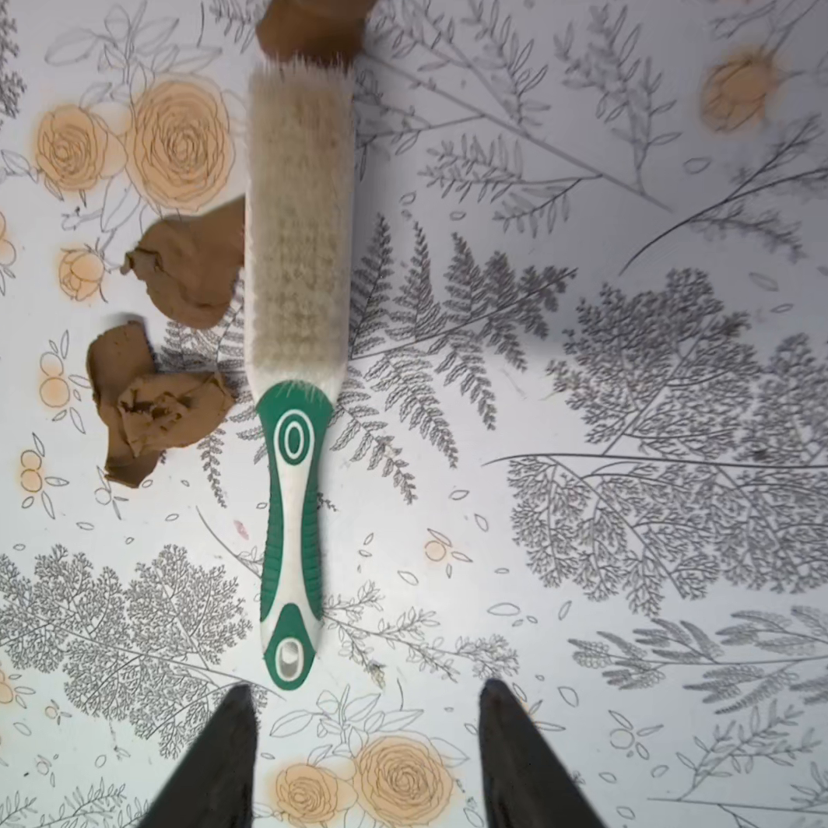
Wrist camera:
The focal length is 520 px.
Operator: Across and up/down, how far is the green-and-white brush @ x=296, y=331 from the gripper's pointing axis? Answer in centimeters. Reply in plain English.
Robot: Aligning the claw with the green-and-white brush @ x=296, y=331 in the tool frame takes 2.2 centimeters to the left and 3.6 centimeters up.
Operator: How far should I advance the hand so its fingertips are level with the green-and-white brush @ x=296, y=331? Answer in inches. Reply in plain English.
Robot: The along-axis distance from the fingertips to the green-and-white brush @ x=296, y=331 works out to 3.8 inches.
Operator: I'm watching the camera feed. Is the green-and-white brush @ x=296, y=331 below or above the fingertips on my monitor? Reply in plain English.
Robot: The green-and-white brush @ x=296, y=331 appears above the fingertips in the photo.
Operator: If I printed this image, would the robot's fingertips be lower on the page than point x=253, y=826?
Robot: No.
